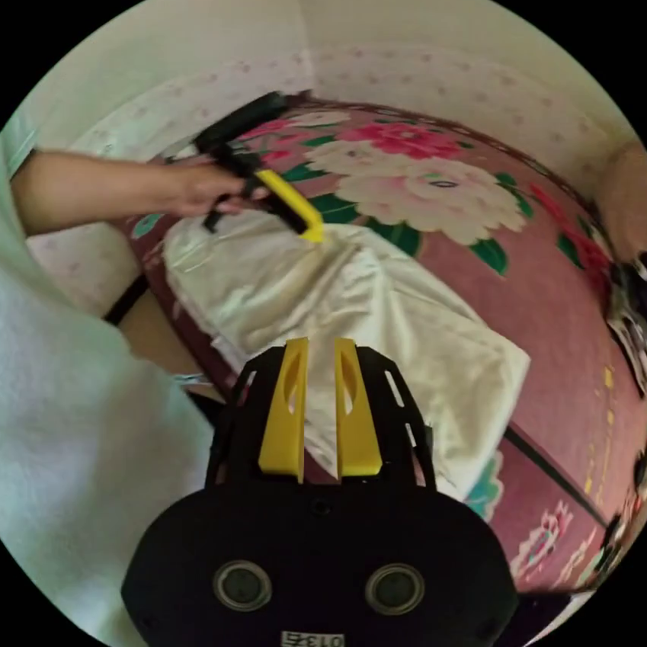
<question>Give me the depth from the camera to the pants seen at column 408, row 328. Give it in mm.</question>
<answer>350 millimetres.</answer>
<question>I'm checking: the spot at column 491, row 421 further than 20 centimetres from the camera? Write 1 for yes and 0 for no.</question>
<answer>1</answer>
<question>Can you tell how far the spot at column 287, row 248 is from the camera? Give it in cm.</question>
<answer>45.4 centimetres.</answer>
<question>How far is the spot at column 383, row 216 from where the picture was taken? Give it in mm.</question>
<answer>519 millimetres.</answer>
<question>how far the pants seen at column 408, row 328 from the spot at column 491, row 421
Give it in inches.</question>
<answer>8.5 inches.</answer>
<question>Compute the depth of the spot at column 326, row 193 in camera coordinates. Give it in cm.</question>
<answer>59.3 centimetres.</answer>
